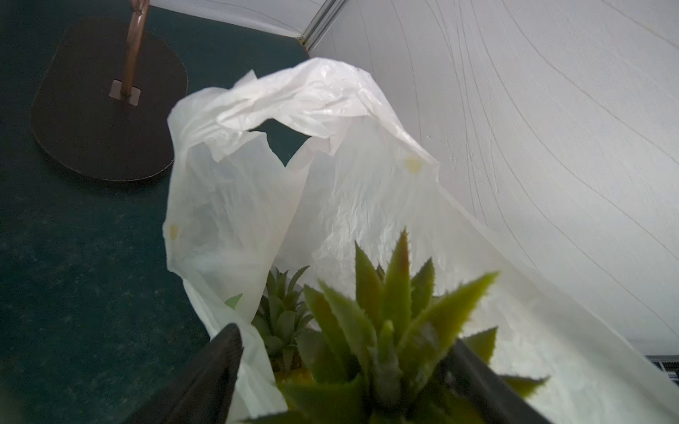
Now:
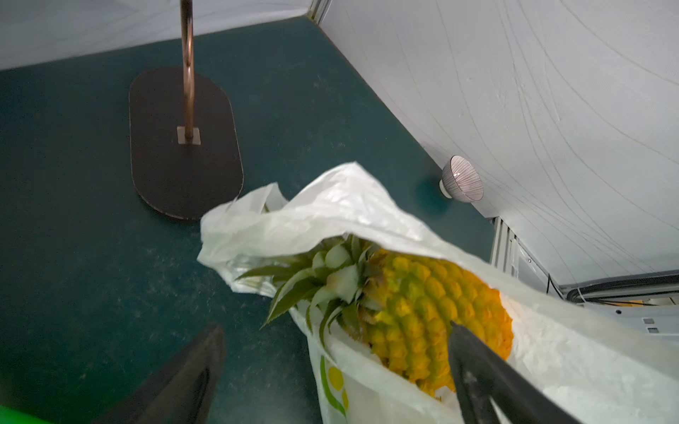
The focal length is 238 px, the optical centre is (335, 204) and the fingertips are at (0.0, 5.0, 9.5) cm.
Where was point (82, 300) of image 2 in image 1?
out of view
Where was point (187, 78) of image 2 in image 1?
[135, 27]
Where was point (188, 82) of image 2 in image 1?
[134, 31]
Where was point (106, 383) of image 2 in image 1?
out of view
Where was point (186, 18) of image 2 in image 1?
out of view
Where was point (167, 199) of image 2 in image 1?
[72, 147]
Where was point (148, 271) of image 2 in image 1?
[7, 223]
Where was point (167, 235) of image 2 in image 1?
[51, 189]
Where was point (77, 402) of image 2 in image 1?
out of view
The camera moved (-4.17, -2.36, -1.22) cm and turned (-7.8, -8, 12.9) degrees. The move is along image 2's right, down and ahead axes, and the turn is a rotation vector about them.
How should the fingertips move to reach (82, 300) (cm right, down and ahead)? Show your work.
Same point in image 1: out of view, so can't triangulate
Depth by eye ≈ 22.1 cm
Right of the camera ≈ -23.5 cm
Down from the camera ≈ 8.4 cm
From the fingertips = (right, down, depth) - fingertips = (-23.5, 8.4, 22.1) - (0.0, 5.0, 9.5) = (-23.5, 3.4, 12.6) cm
Between the fingers? no
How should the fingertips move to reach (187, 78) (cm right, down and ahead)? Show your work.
Same point in image 1: (135, 27)
Lens distortion: small
With the camera's turn undone = (135, 27) rotated by (7.8, 8, -12.9) degrees = (134, 43)
Shift in x = 134 - 187 = -53 px
Pixels from centre = 134 - 335 = -201 px
Depth = (focal length · move right - pixels from centre · move ahead) / shift = (238 · (-4.17) - (-201) · (-1.22)) / (-53) = (-992.46 - 245.22) / (-53) = -1237.68 / (-53) = 23.4 cm
Right of the camera ≈ -14.5 cm
Down from the camera ≈ -11.6 cm
From the fingertips = (right, down, depth) - fingertips = (-14.5, -11.6, 23.4) - (0.0, 5.0, 9.5) = (-14.5, -16.6, 13.9) cm
Between the fingers? no
